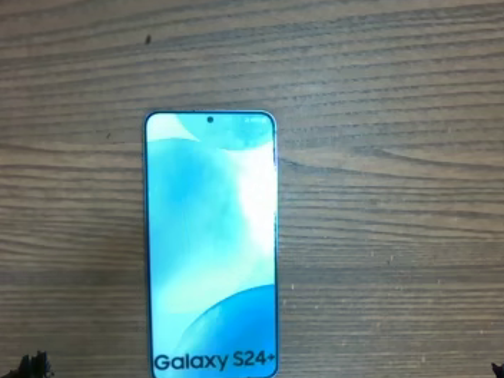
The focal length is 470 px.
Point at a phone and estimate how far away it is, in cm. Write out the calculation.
Location: (211, 148)
Edges: (147, 247), (277, 247)
Size in the image = 277 - 147 = 130 px
Real size ≈ 7.5 cm
Distance = focal length · real size / size in the image = 470 · 7.5 / 130 = 27.1 cm
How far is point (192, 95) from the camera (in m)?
0.272
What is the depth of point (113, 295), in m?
0.271
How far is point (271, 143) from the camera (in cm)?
27.0
